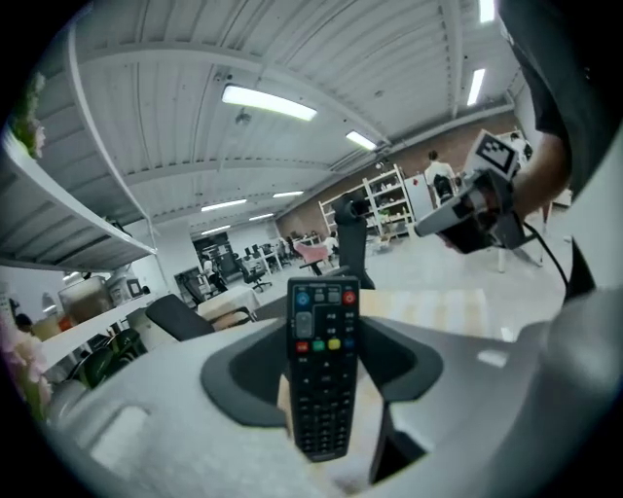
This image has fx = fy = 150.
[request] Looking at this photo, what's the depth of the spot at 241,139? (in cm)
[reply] about 198.6 cm
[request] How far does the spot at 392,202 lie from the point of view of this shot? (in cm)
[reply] about 386.7 cm
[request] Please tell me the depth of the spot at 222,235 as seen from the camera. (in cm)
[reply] about 445.8 cm
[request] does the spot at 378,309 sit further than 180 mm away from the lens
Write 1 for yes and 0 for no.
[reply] 1
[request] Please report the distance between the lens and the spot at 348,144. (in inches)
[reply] about 134.2 in
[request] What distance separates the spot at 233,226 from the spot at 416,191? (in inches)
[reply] about 218.8 in
